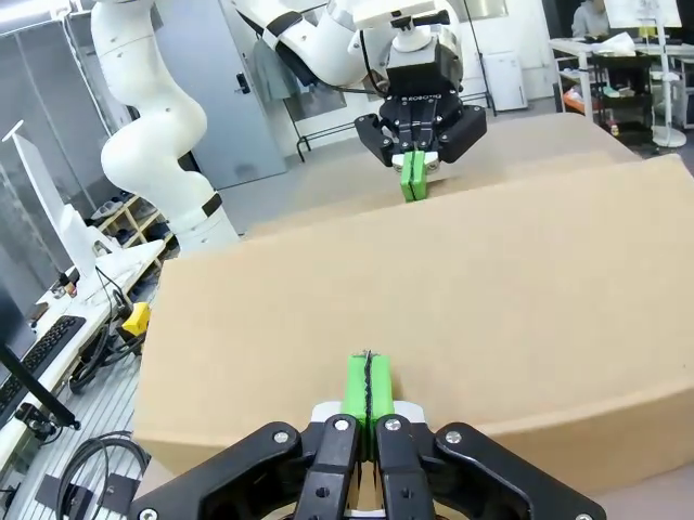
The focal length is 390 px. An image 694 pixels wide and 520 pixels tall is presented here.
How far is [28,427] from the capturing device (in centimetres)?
54.0

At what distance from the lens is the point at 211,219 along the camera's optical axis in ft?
2.29

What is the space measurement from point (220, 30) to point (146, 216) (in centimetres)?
183.8

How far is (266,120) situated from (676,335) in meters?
3.88

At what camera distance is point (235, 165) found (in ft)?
12.87

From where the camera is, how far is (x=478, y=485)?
0.287 ft

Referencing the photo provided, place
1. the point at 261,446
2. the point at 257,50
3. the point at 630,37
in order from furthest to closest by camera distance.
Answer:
1. the point at 257,50
2. the point at 630,37
3. the point at 261,446

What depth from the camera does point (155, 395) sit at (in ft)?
0.67

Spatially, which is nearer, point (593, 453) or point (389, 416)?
point (389, 416)

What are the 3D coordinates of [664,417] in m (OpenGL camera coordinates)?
(0.141, -0.066, -0.124)

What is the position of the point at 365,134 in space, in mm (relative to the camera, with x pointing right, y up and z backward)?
(16, 123, -343)

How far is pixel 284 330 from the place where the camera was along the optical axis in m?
0.20

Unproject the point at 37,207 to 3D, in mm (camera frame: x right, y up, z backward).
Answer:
(-2280, 454, -2206)

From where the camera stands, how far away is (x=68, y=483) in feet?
1.45

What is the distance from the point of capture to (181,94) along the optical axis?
641 mm

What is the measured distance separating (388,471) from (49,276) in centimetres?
311.4

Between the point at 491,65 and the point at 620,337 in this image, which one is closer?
the point at 620,337

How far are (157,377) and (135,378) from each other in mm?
551

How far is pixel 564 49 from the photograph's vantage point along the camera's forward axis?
228.1 centimetres

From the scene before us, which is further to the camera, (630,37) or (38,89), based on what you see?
(38,89)

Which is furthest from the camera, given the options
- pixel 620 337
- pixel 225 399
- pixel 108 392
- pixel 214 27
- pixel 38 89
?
pixel 214 27

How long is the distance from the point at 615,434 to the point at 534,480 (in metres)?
0.10

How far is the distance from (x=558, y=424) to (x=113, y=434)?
0.63 metres
